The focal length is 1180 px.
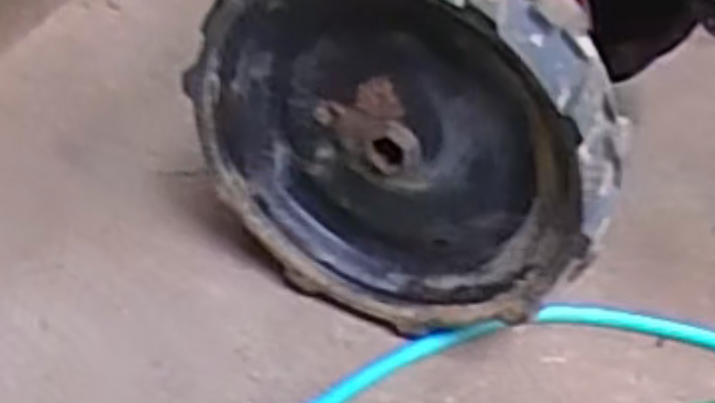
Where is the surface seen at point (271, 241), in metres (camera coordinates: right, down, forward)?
(-0.063, 0.029, 0.879)

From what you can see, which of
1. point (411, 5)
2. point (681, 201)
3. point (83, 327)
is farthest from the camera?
point (681, 201)

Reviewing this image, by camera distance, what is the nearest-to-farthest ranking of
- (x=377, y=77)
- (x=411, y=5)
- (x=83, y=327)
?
(x=411, y=5)
(x=377, y=77)
(x=83, y=327)

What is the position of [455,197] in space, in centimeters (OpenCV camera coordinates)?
(6.8, -0.3, 80.9)

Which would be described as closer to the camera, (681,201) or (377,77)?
(377,77)

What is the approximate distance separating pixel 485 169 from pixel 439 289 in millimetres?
103

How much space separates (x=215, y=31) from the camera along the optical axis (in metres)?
0.795

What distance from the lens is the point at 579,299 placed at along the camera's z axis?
904 mm

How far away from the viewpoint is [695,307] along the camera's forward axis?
0.900 meters

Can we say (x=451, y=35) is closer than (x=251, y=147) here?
Yes

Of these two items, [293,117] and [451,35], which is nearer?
[451,35]

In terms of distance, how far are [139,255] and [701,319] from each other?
1.423 ft

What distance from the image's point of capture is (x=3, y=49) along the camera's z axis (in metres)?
1.066

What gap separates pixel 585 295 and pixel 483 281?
126 millimetres

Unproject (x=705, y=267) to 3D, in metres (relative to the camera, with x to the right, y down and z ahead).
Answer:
(0.281, 0.054, 0.936)

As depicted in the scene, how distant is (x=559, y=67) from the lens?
686 millimetres

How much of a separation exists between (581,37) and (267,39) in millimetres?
212

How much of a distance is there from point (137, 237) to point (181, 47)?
0.809 feet

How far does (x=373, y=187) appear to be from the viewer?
0.836 m

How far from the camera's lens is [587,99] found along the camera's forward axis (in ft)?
2.269

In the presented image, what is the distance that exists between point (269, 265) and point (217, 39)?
185mm

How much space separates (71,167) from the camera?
1.011m

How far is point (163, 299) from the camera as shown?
0.887 meters
